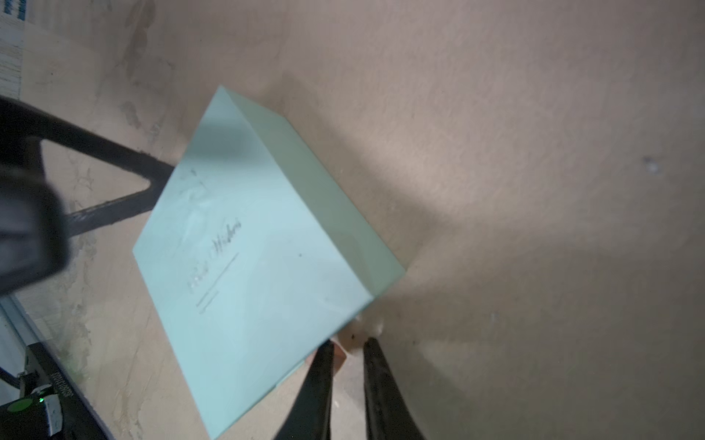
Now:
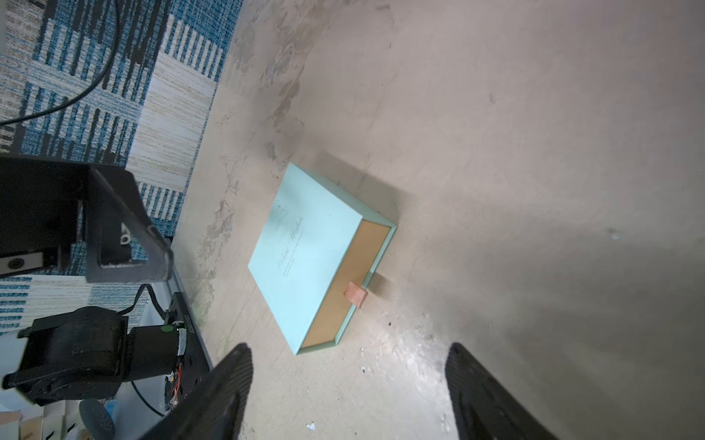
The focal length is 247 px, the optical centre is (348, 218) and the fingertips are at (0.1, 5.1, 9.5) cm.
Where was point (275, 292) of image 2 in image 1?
[184, 337]
